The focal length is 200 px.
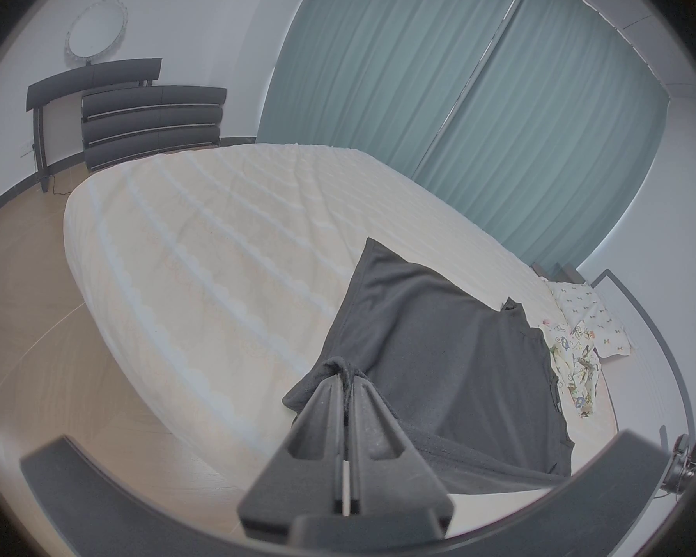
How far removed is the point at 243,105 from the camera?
4.633 ft

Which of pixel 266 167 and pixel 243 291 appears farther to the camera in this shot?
pixel 266 167

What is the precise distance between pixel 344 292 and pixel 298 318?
8.3 cm

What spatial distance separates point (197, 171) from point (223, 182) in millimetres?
74

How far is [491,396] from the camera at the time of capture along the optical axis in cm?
24.6

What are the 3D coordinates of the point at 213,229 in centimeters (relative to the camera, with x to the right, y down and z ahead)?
(-19.4, -7.1, 25.5)

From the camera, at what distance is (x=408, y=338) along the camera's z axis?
262 millimetres

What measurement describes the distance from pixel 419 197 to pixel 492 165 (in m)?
0.858

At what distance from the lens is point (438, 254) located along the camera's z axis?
521 millimetres

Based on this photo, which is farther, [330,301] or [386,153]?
[386,153]

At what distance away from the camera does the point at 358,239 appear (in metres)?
0.397

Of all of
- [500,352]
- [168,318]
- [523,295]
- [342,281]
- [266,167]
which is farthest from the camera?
[523,295]

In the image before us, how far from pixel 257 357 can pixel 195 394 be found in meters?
0.065

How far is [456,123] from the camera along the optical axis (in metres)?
1.137

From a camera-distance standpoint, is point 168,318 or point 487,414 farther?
point 487,414

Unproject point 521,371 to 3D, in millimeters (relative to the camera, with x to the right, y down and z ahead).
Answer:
(367, 195, 324)

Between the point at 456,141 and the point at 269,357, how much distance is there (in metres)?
1.729

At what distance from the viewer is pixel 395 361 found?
0.225 metres

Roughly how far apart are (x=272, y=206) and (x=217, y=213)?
0.104m

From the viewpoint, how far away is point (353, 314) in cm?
25.1

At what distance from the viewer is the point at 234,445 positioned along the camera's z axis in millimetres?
120

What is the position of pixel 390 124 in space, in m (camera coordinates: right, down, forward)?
(0.338, -1.217, 1.348)

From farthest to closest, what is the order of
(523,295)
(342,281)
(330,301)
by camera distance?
1. (523,295)
2. (342,281)
3. (330,301)
